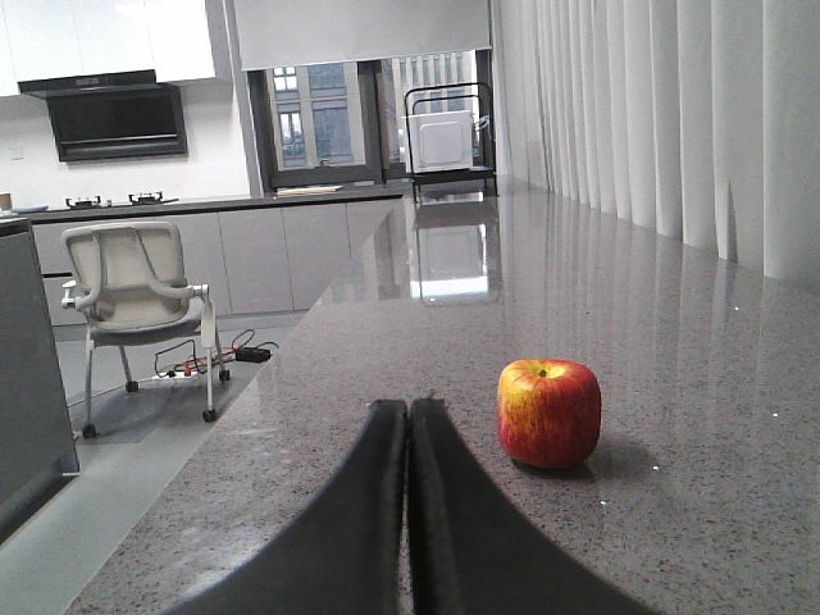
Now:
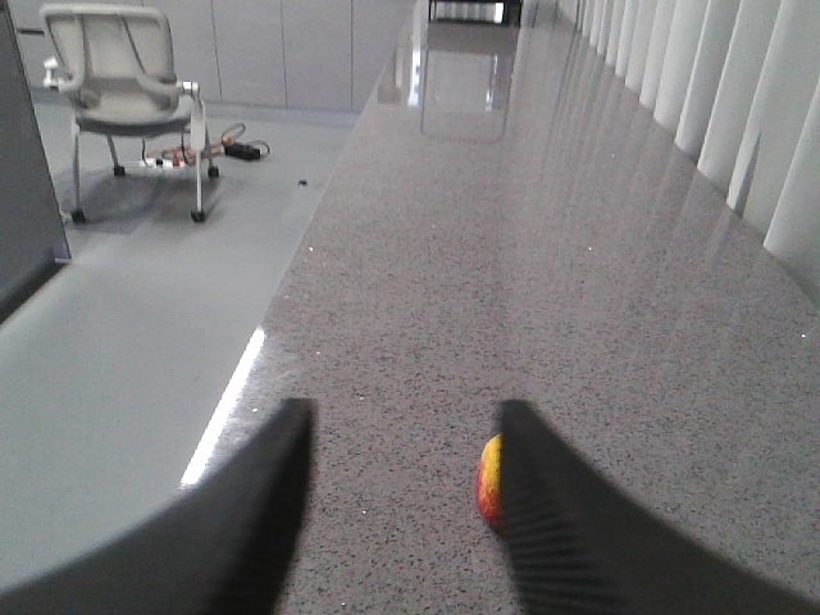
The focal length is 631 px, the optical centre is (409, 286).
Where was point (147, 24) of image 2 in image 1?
[159, 234]
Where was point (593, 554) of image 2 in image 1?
on the gripper
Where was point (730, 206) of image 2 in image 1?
[724, 258]
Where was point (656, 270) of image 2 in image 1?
[661, 299]
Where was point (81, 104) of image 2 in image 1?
[96, 317]
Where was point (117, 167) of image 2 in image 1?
[130, 383]
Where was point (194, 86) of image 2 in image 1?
[203, 287]
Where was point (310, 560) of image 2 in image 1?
hidden
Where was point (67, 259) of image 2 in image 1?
[75, 472]
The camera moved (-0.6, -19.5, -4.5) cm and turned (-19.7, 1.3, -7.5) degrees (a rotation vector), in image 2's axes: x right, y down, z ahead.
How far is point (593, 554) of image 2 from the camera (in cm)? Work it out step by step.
Match in image 1: it moves with the camera, so can't triangulate
Estimated depth ≈ 7.3 cm
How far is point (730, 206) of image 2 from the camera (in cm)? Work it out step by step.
Match in image 1: (724, 258)
Lens distortion: small
Corrected for the turn = (724, 258) rotated by (19.7, -1.3, 7.5) degrees = (742, 75)
Shift in y = 75 - 206 = -131 px
Pixels from centre = 75 - 286 = -211 px
Depth = (focal length · move down - pixels from centre · move ahead) / shift = (631 · (-19.5) - (-211) · (-4.5)) / (-131) = (-12304.5 - 949.5) / (-131) = -13254 / (-131) = 101.2 cm
